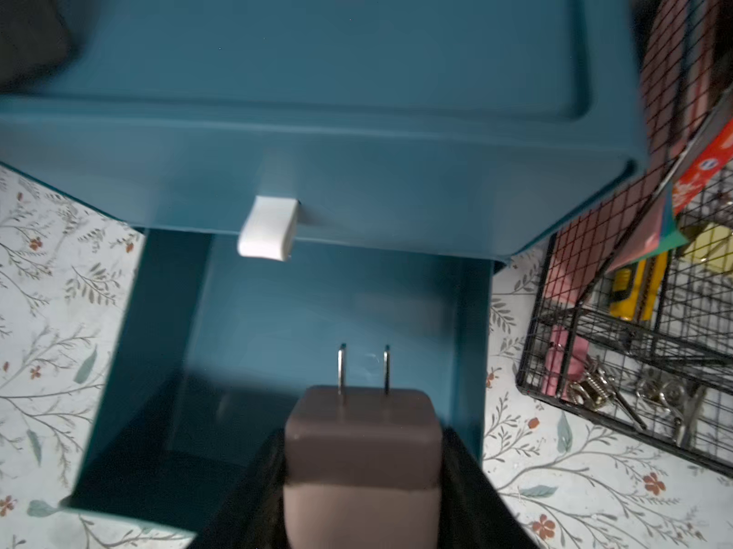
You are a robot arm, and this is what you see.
> how far is the spot at pixel (83,180) from the spot at pixel (49,488) in real life
Give it in metres.
0.316 metres
> Is the spot at pixel (83,180) more distant from the camera than 0.055 metres? Reply YES or NO.
YES
> Can you see whether the spot at pixel (569,19) or the spot at pixel (708,509) is farther from the camera?
the spot at pixel (708,509)
> What's the distance to the spot at pixel (95,104) from the camera position (metres)?
0.075 metres
> depth of the spot at pixel (481,503)
Give it in metres.
0.067 metres
> From the camera, how far is the spot at pixel (188,56) (metres)?
0.077 metres
